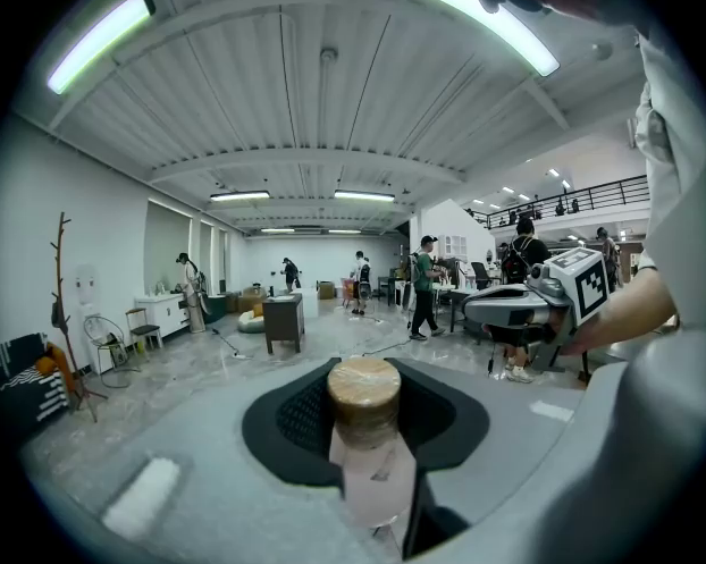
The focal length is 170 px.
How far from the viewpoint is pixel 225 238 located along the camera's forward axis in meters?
4.990

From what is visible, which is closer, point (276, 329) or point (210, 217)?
point (276, 329)

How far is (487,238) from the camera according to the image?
5.461 m

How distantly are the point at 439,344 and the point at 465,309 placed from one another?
2692mm

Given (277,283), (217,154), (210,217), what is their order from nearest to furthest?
(217,154) < (210,217) < (277,283)

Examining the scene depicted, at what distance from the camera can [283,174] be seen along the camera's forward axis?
8.699 feet

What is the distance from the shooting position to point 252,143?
1.723 meters

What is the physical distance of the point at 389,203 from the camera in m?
4.234

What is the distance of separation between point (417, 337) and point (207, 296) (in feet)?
14.011

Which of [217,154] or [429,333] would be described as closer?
[217,154]

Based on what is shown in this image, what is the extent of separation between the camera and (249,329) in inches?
116.71

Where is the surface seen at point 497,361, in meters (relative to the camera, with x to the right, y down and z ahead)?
(1.872, 1.051, 1.708)

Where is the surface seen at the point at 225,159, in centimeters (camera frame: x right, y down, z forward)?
(-182.3, -172.2, 178.1)

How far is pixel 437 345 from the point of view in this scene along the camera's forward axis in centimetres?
237.0

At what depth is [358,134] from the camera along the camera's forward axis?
1770 millimetres

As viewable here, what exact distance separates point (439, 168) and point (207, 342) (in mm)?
4943

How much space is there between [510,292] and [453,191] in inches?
140.35

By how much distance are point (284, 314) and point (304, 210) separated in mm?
3565

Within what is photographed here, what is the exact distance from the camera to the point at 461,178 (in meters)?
2.430

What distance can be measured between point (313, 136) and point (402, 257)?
4.917 m

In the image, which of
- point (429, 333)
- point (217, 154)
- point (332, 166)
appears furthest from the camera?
point (429, 333)

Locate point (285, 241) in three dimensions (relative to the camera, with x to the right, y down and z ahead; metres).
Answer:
(-2.369, -1.426, 5.699)
